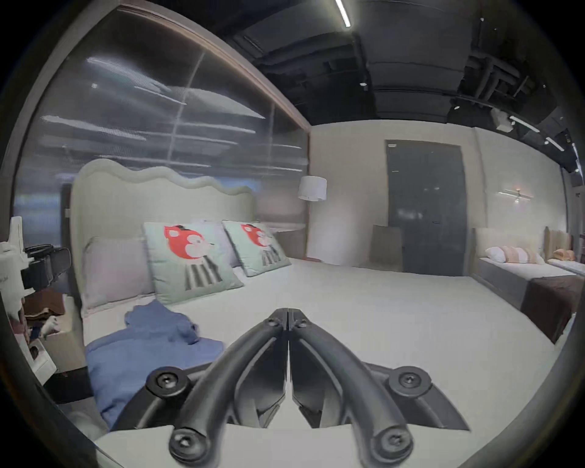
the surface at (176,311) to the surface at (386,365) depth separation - 0.19 meters
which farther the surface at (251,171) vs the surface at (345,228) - The surface at (345,228)
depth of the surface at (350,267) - 1.25 meters
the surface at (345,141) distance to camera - 2.70 meters
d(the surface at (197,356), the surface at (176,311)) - 0.26 meters
